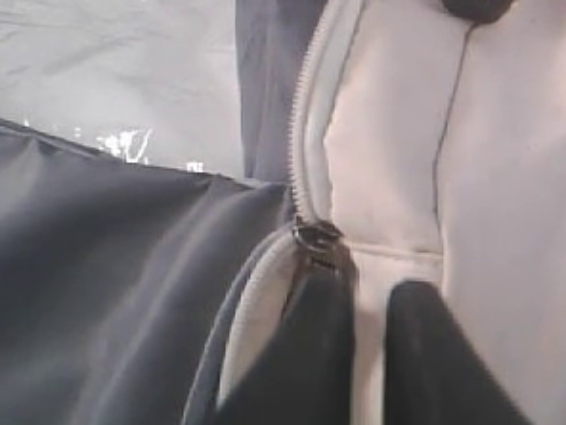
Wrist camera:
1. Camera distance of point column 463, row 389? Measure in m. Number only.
0.091
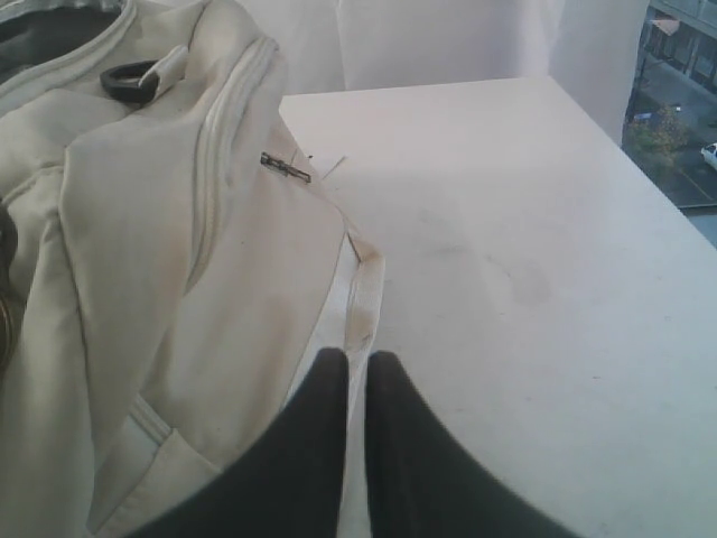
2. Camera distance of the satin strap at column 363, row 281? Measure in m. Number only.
0.339
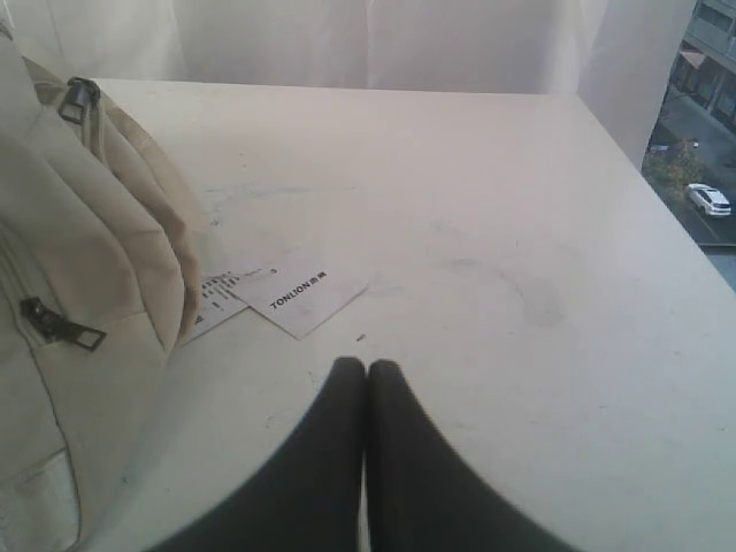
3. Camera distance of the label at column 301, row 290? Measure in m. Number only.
0.386
